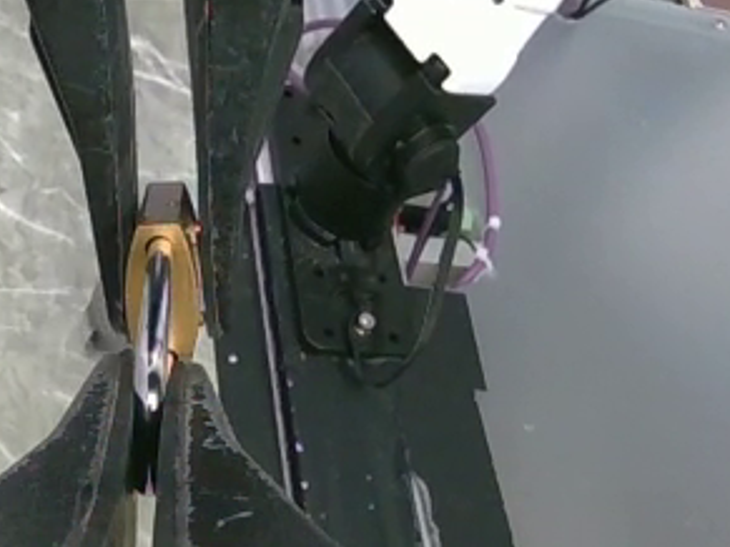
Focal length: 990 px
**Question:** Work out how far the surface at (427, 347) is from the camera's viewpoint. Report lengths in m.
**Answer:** 0.584 m from the camera.

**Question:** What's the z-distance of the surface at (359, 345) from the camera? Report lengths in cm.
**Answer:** It's 55.7 cm away.

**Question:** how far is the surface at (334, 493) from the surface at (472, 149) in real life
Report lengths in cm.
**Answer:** Looks like 29.3 cm.

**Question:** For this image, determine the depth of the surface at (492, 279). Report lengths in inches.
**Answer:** The surface at (492, 279) sits about 25.1 in away.

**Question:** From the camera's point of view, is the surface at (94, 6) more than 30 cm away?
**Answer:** No

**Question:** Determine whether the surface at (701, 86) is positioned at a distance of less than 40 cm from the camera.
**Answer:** No

